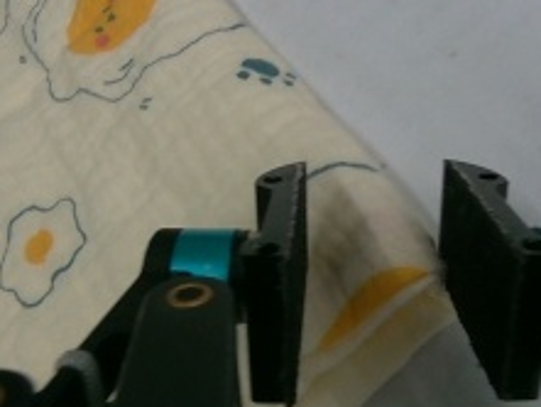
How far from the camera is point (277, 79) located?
0.441 feet

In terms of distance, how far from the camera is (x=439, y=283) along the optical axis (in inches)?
3.89

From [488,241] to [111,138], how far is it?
0.110 meters

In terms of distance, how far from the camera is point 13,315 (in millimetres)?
149

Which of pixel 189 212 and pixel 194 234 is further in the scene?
pixel 189 212

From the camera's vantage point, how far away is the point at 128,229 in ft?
0.464

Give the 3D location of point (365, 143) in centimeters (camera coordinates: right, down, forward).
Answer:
(2.4, -1.5, 13.0)

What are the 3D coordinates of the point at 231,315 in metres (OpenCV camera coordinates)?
(-0.004, 0.013, 0.064)

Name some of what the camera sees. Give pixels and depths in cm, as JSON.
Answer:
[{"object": "cloth", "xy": [47, 104], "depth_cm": 17.3}]

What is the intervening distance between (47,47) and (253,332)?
0.146 metres

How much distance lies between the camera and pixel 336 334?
0.101 meters

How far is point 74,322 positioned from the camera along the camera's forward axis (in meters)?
0.139

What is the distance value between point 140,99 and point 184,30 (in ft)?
0.075

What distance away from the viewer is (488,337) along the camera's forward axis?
7.6 cm

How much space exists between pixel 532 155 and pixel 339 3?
0.072 metres

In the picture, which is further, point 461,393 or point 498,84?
point 498,84

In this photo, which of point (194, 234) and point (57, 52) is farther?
point (57, 52)

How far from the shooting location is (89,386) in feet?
0.210
